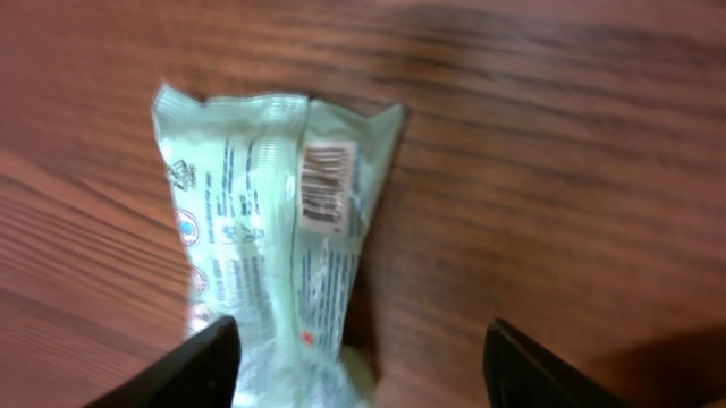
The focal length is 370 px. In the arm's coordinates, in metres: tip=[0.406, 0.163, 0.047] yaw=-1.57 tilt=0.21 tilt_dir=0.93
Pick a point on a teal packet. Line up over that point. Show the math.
Teal packet: pixel (278, 158)
Going straight down, the gripper lands at: (383, 252)
Offset right in the picture ~ -0.034 m
Offset up in the picture ~ 0.039 m
Picture right, in the arm's axes = (cos(yaw), sin(yaw)) = (cos(-1.57), sin(-1.57)) = (0.001, -1.000)
Picture up, in the arm's axes = (-sin(yaw), cos(yaw)) = (1.000, 0.001)
Move = offset right * picture right + offset up * picture up = -0.034 * (0.001, -1.000) + 0.039 * (1.000, 0.001) = (0.039, 0.034) m
New position = tip + move = (0.406, 0.163) + (0.039, 0.034) = (0.445, 0.197) m
Length of the move = sqrt(0.039**2 + 0.034**2) = 0.052 m
Lined up before moving (within 0.02 m)? 0.052 >= 0.02, so no
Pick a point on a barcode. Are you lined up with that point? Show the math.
Barcode: pixel (326, 168)
Going straight down, the gripper lands at: (383, 252)
Offset right in the picture ~ -0.018 m
Offset up in the picture ~ 0.036 m
Picture right, in the arm's axes = (cos(yaw), sin(yaw)) = (cos(-1.57), sin(-1.57)) = (0.001, -1.000)
Picture up, in the arm's axes = (-sin(yaw), cos(yaw)) = (1.000, 0.001)
Move = offset right * picture right + offset up * picture up = -0.018 * (0.001, -1.000) + 0.036 * (1.000, 0.001) = (0.036, 0.018) m
New position = tip + move = (0.406, 0.163) + (0.036, 0.018) = (0.442, 0.181) m
Length of the move = sqrt(0.036**2 + 0.018**2) = 0.040 m
Lined up (within 0.02 m)? 0.040 >= 0.02, so no
